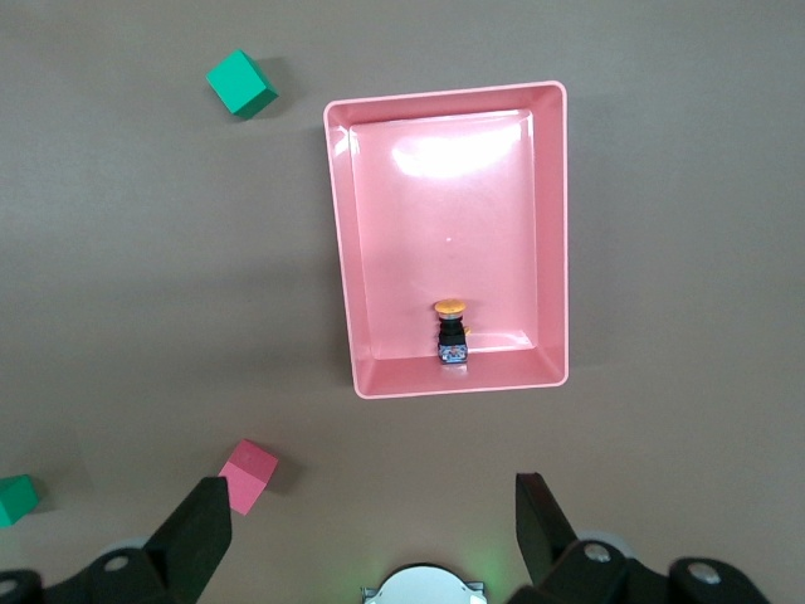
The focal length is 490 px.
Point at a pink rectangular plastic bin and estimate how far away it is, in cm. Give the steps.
Location: (450, 179)
Opposite edges: (444, 92), (464, 390)
Size in the image = sqrt((464 - 444)^2 + (390 - 92)^2) = 299 px
Real size: about 32.4 cm
Distance = focal length * real size / size in the image = 490 * 32.4 / 299 = 53.1 cm
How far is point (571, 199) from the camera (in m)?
0.59
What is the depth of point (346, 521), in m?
0.71
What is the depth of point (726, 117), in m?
0.56
